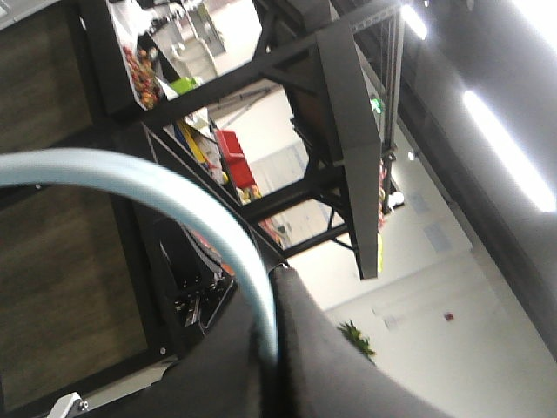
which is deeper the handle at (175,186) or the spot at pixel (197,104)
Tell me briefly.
The farther one is the spot at pixel (197,104).
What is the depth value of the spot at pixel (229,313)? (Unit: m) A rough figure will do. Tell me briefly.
The camera is 0.1m from the spot at pixel (229,313).
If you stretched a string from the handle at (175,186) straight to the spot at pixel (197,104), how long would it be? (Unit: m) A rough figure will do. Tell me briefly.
Best guess: 1.3m.
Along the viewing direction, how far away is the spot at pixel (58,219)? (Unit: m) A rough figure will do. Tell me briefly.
1.3m, roughly.
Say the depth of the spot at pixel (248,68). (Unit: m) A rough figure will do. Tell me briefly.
Roughly 1.3m from the viewpoint.
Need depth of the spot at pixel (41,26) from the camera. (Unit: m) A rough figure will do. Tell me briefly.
It's about 1.6m away.
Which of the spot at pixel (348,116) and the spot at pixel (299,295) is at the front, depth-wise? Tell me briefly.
The spot at pixel (299,295) is closest.
